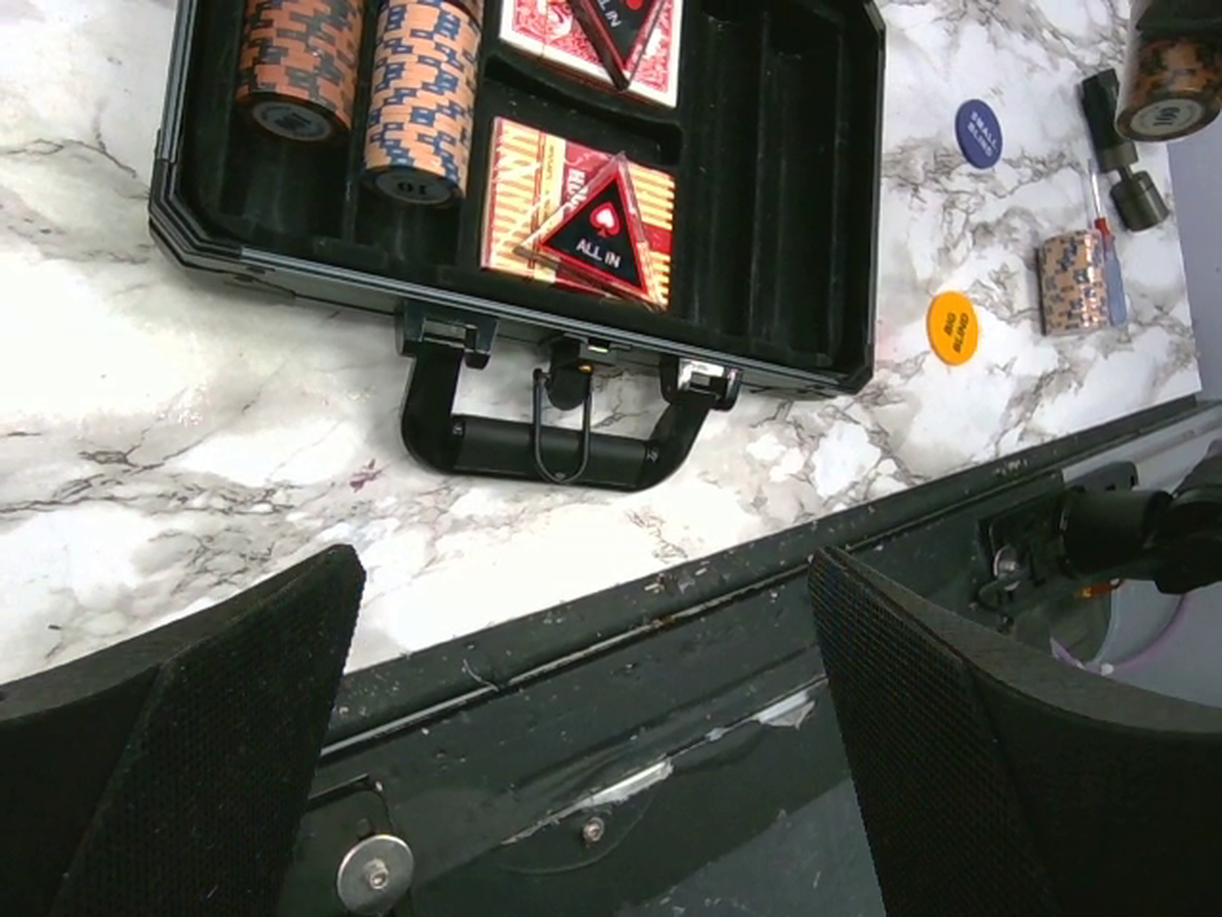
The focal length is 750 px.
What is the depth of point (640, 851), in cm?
36.2
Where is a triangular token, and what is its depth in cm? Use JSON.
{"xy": [617, 27], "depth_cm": 33.5}
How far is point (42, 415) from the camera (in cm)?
25.4
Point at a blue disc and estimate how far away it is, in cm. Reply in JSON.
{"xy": [978, 128], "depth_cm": 51.9}
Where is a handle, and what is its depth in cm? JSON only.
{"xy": [455, 444], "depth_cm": 30.5}
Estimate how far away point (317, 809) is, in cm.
28.6
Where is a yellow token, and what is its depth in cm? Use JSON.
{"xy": [951, 316], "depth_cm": 49.7}
